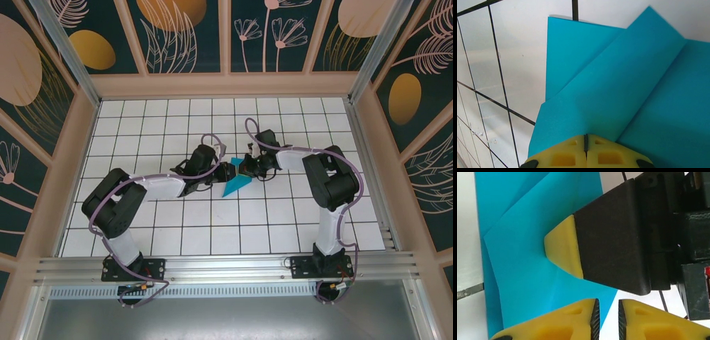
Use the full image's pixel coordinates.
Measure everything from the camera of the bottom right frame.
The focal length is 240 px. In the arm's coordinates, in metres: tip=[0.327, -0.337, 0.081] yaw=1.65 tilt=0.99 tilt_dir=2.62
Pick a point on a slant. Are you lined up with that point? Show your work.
Slant: at (515, 197)
Spot straight below the gripper: (533, 304)
Error right in the picture: about -0.018 m
Error up in the picture: about 0.065 m
Picture right, in the arm's axes = (cos(yaw), sin(yaw)) = (cos(1.65), sin(1.65)) = (-0.079, 0.997)
Picture up, in the arm's axes = (-sin(yaw), cos(yaw)) = (-0.997, -0.079)
Move = error right * picture right + error up * picture up = -0.018 * (-0.079, 0.997) + 0.065 * (-0.997, -0.079) = (-0.063, -0.023) m
New position = tip + move = (0.327, -0.337) + (-0.063, -0.023) = (0.264, -0.360) m
Length of the move = sqrt((-0.063)^2 + (-0.023)^2) = 0.067 m
Lined up (within 0.02 m)? 0.067 >= 0.02, so no
